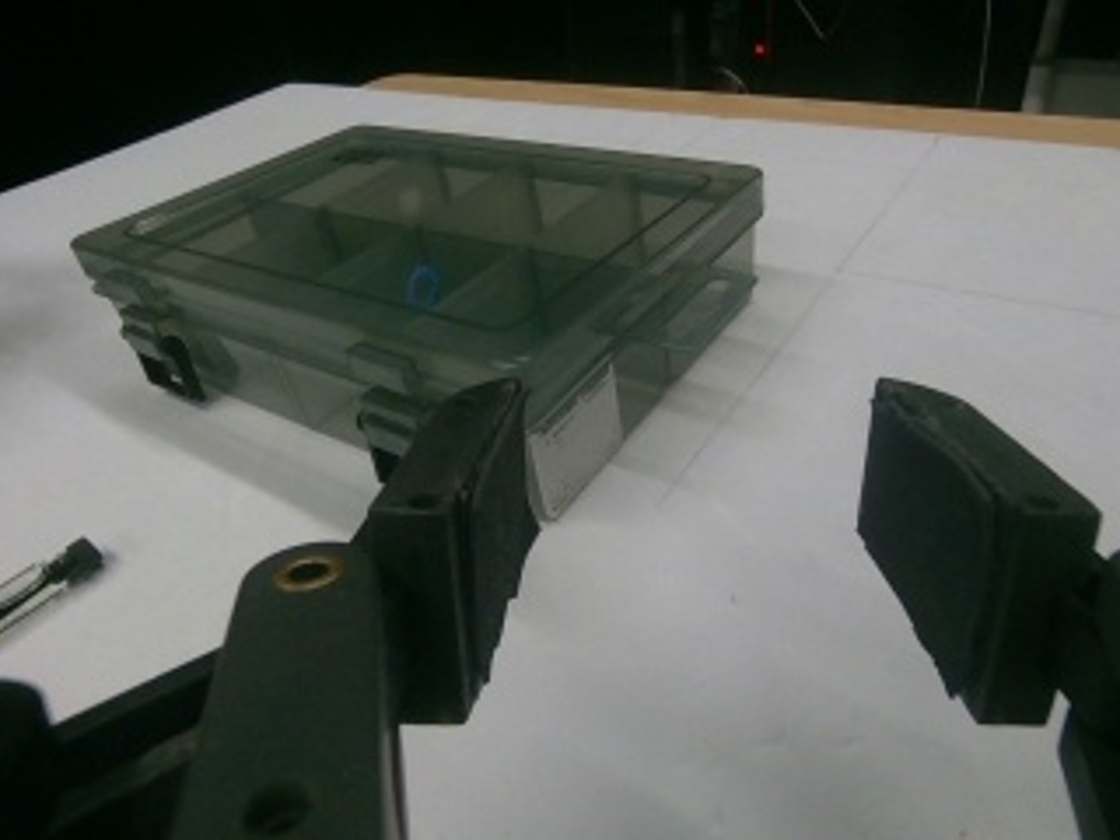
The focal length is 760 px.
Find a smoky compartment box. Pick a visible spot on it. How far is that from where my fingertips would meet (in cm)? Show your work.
Where the fingertips would meet: pixel (695, 464), depth ≈ 11.2 cm
Smoky compartment box: pixel (404, 267), depth ≈ 25.3 cm
Ahead = object depth - fingertip depth = 25.3 - 11.2 = 14.1 cm
Right of the fingertips ≈ -8.6 cm
Down from the fingertips ≈ -5.7 cm
Distance = √(ahead² + right² + down²) = √(14.1² + (-8.6)² + (-5.7)²) = 17.5 cm
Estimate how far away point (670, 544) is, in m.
0.188
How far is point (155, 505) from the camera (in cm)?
21.9
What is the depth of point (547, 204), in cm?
29.5
